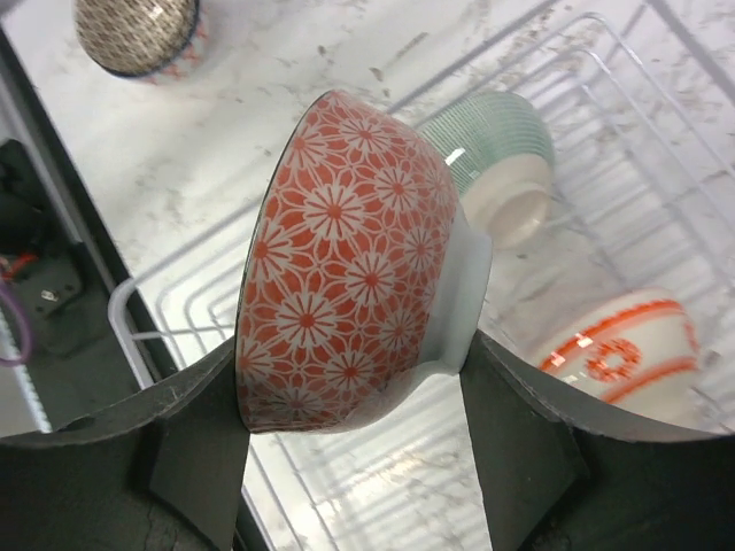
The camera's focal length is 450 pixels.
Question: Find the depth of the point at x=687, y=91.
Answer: From the viewpoint of this photo, the point at x=687, y=91 is 35.4 centimetres away.

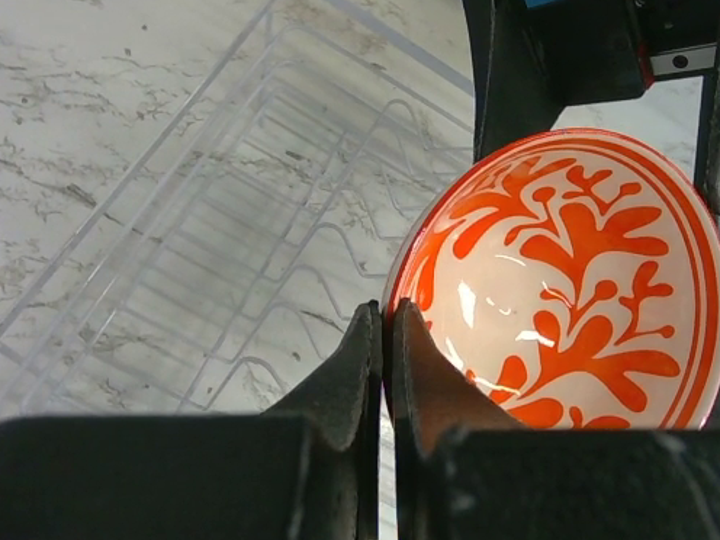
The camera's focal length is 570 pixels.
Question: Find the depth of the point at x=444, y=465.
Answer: From the viewpoint of this photo, the point at x=444, y=465 is 3.5 centimetres away.

